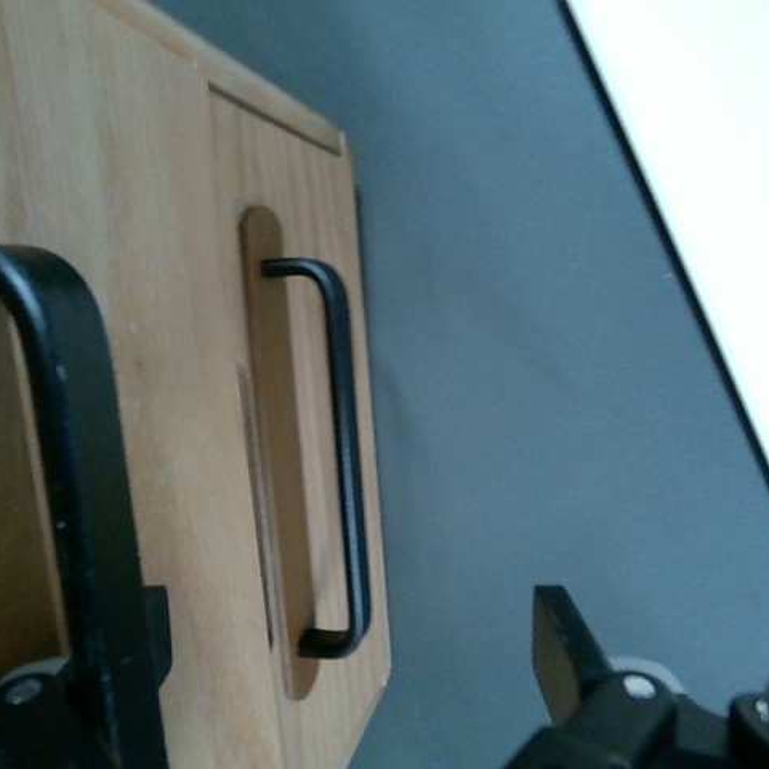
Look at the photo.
Measure the sideways offset of the handle @ 329,644 from the jaws. (in inches)
Answer:
left by 0.6 inches
Forward distance along the gripper's axis, fingertips to the handle @ 329,644, in inches?
Answer:
4.0 inches
